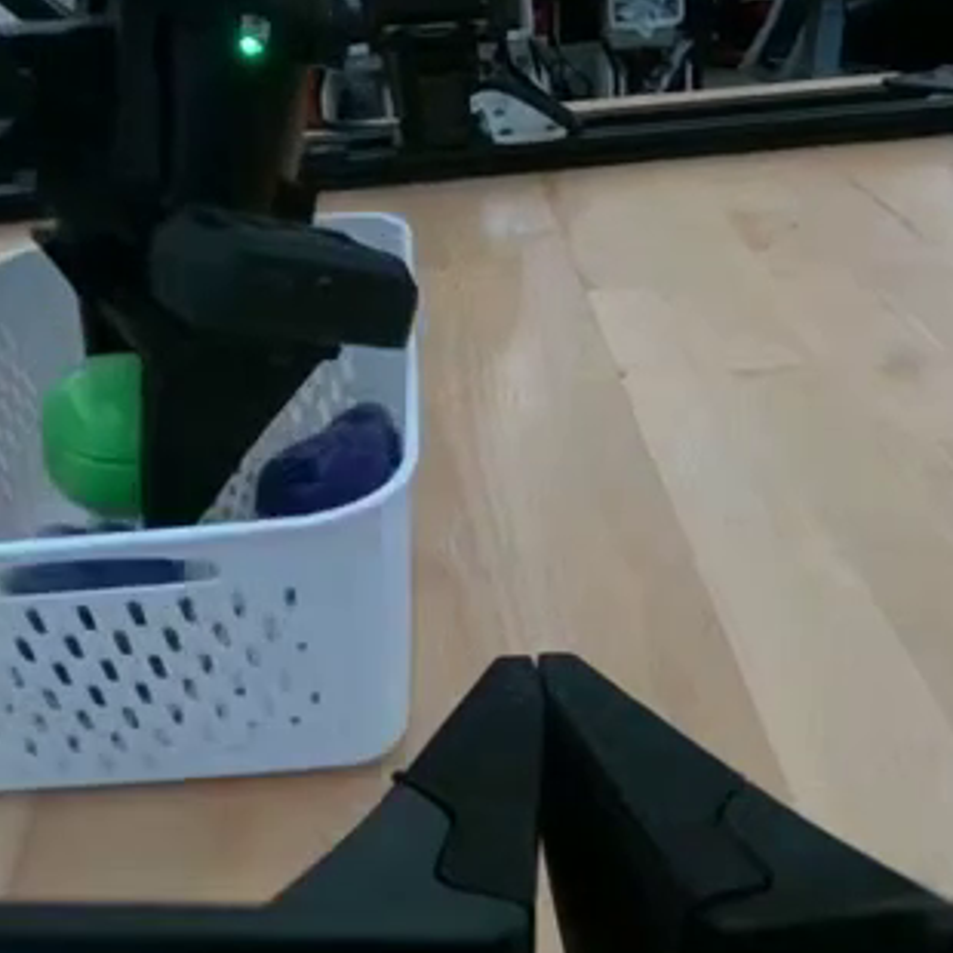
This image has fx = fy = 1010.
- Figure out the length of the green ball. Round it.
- 4 cm
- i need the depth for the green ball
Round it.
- 28 cm
